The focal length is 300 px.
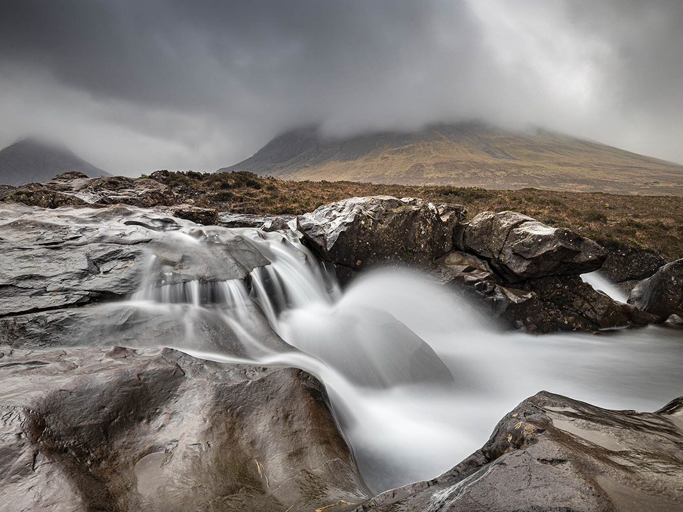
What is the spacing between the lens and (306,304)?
933 centimetres

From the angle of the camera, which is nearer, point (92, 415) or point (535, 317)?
point (92, 415)

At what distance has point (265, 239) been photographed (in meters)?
12.3

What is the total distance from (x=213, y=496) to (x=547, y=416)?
10.1ft

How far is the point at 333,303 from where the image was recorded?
9.82 m

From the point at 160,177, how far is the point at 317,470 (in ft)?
97.7

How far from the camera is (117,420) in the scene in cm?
321

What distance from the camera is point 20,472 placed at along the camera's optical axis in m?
2.39

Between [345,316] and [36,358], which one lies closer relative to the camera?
[36,358]

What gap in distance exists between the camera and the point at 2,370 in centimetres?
392

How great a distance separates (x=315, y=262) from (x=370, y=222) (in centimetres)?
253

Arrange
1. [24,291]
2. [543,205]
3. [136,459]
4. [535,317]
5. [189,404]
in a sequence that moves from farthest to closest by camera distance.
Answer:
[543,205], [535,317], [24,291], [189,404], [136,459]

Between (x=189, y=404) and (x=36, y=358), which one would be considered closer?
(x=189, y=404)

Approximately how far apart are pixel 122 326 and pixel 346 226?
21.4ft

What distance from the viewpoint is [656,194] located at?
2687 inches

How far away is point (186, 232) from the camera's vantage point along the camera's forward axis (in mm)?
10321

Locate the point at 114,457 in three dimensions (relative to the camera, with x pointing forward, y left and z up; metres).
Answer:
(2.85, 2.02, -1.81)

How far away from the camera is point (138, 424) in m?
3.25

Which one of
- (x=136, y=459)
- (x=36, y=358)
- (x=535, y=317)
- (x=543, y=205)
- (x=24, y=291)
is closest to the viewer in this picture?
(x=136, y=459)

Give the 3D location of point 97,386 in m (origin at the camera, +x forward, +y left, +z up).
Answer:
(3.46, 2.64, -1.42)

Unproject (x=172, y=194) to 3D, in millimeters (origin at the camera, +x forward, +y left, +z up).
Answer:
(22436, 12004, 4434)

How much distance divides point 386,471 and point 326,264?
7.46 metres

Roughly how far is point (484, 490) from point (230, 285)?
6928 mm
